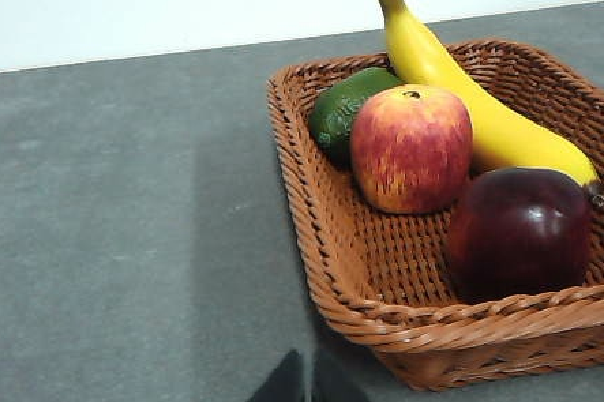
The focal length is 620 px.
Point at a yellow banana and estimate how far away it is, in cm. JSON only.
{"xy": [509, 139], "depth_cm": 35.4}
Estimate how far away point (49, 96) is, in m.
0.61
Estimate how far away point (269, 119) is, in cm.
52.4
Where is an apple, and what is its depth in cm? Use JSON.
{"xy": [412, 128], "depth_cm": 32.6}
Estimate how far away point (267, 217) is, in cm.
39.3
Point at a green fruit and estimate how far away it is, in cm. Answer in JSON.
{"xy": [336, 108], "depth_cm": 39.0}
